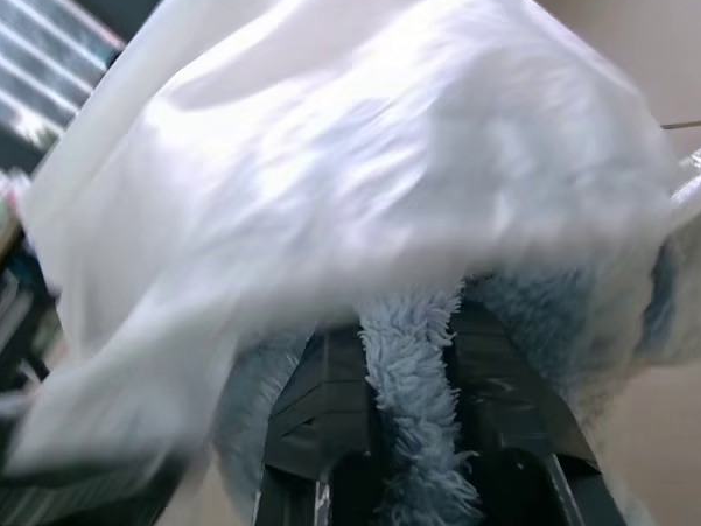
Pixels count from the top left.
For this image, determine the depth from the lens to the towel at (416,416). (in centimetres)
Somewhere near 6.2 centimetres.
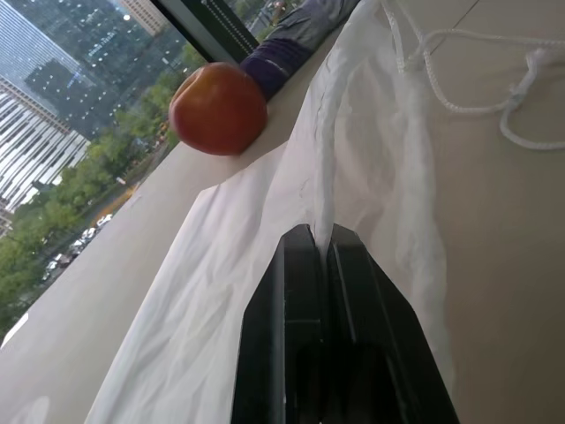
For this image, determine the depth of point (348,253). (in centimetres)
Somewhere near 7.4 centimetres.
